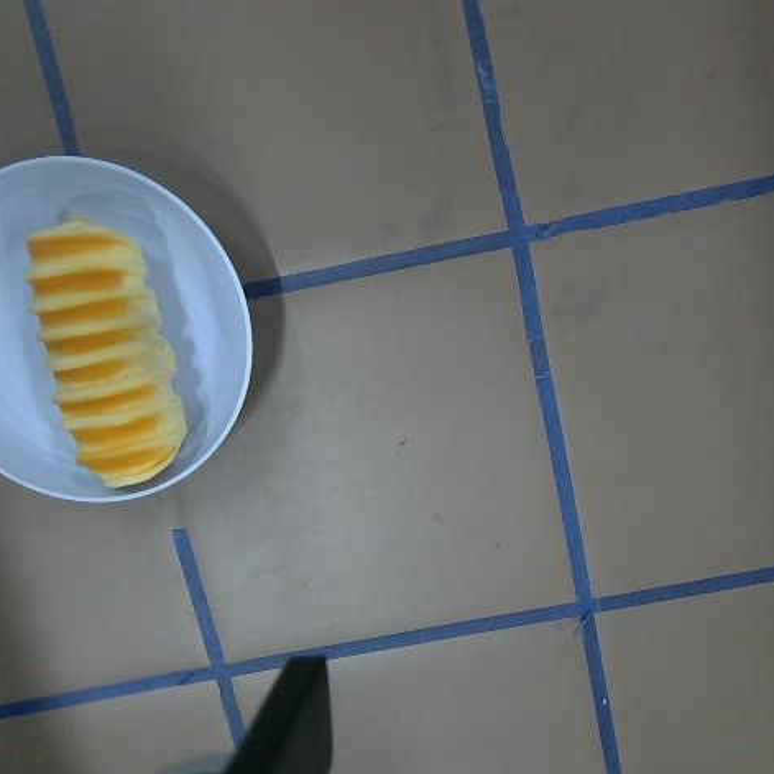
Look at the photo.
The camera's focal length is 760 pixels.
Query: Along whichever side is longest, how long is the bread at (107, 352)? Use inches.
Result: 5.9 in
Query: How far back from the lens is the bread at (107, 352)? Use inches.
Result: 16.8 in
